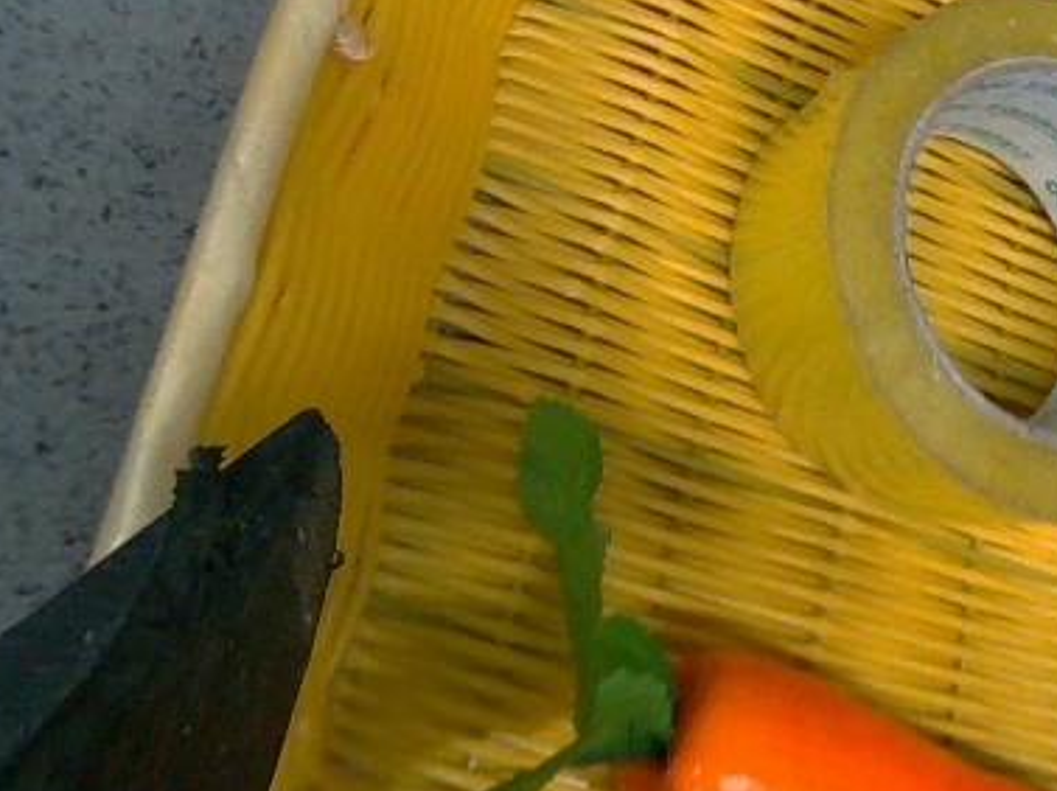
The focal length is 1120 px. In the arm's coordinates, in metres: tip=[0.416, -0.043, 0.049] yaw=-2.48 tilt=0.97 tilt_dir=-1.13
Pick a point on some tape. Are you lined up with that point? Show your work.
Tape: at (820, 323)
Where the gripper would land if lowered vertically: (519, 601)
Error right in the image ~ 0.046 m
Error up in the image ~ 0.049 m
Image right, in the arm's axes = (cos(yaw), sin(yaw)) = (cos(-2.48), sin(-2.48)) = (-0.789, -0.614)
Image up, in the arm's axes = (-sin(yaw), cos(yaw)) = (0.614, -0.789)
Move = error right * image right + error up * image up = 0.046 * (-0.789, -0.614) + 0.049 * (0.614, -0.789) = (-0.006, -0.067) m
New position = tip + move = (0.416, -0.043) + (-0.006, -0.067) = (0.410, -0.110) m
Distance to move = sqrt((-0.006)**2 + (-0.067)**2) = 0.067 m
Lined up (within 0.02 m)? 0.067 >= 0.02, so no
